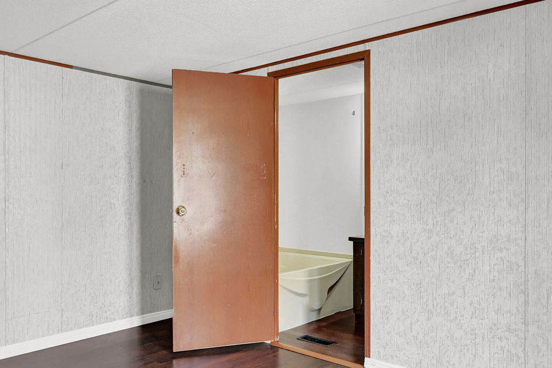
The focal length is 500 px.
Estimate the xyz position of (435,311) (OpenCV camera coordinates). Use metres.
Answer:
(0.95, 0.78, 3.07)

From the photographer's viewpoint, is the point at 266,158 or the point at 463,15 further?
the point at 266,158

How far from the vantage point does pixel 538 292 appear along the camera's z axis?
2.71 meters

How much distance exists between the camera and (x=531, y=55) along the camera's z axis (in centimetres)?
278

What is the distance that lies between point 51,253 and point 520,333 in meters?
3.24

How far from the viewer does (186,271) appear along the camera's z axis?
3.74 m

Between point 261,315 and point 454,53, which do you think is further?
point 261,315

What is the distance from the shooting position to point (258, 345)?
3917 millimetres

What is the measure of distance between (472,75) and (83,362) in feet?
10.3

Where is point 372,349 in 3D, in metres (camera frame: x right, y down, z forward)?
(0.63, 1.11, 3.35)

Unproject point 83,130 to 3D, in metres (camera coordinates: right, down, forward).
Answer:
(-1.59, -0.44, 4.02)

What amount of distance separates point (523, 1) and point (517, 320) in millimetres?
1712

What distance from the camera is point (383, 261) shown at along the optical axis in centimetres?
331

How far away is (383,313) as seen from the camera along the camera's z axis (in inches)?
130

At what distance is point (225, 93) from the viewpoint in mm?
3891

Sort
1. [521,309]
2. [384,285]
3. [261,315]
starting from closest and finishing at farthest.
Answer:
[521,309]
[384,285]
[261,315]

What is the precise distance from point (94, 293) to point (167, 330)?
716 mm

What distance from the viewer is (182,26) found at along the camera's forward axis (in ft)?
10.2

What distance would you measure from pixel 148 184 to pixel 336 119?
2.22 m

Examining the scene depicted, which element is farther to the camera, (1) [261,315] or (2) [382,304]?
(1) [261,315]

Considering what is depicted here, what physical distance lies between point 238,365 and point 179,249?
0.94 metres

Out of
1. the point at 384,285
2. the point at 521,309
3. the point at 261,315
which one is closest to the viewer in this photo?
the point at 521,309

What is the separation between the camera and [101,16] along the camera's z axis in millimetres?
2912
